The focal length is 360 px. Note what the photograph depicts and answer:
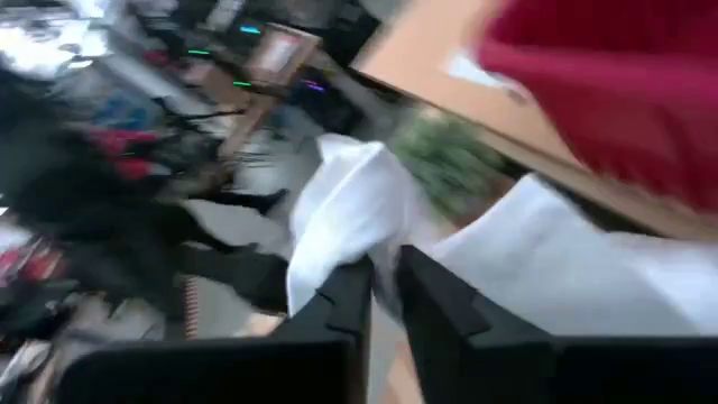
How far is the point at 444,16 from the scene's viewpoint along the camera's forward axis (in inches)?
32.95

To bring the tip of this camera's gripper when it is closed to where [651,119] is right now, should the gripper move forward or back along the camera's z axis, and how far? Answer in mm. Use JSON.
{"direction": "forward", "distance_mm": 128}

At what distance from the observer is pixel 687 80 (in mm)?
187

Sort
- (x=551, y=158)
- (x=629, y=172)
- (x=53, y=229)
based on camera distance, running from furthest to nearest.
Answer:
1. (x=551, y=158)
2. (x=629, y=172)
3. (x=53, y=229)

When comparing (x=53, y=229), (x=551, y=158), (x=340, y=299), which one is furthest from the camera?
(x=551, y=158)

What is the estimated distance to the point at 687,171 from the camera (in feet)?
0.872

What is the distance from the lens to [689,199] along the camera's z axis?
0.304 m

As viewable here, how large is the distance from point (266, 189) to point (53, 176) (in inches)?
115.88

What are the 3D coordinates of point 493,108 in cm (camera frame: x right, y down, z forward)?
(21.6, -14.9, 57.5)

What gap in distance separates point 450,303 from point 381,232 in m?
0.040

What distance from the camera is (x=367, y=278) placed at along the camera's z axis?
0.081 m

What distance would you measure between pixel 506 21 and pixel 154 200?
33.4cm

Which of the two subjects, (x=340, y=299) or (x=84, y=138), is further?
(x=84, y=138)

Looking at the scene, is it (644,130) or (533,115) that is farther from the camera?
(533,115)

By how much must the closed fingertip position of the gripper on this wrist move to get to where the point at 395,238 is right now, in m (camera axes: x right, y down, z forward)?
(0.001, -0.008, 0.002)

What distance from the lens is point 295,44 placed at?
6.421 feet

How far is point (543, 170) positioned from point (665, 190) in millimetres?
139

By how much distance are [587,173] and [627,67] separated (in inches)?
8.33

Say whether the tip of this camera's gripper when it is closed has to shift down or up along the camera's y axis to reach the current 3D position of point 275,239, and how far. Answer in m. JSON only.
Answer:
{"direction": "down", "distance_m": 0.251}

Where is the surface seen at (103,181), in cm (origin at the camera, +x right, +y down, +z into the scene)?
(-17.4, -1.5, 24.8)

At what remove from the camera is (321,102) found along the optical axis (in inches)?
95.70

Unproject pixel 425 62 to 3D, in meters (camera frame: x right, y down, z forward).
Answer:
(0.152, -0.309, 0.800)

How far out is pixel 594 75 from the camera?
23.7 centimetres

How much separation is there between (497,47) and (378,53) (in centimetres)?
76.1

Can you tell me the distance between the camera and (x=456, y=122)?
0.460m

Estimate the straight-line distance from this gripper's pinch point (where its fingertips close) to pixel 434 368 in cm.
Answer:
3.5
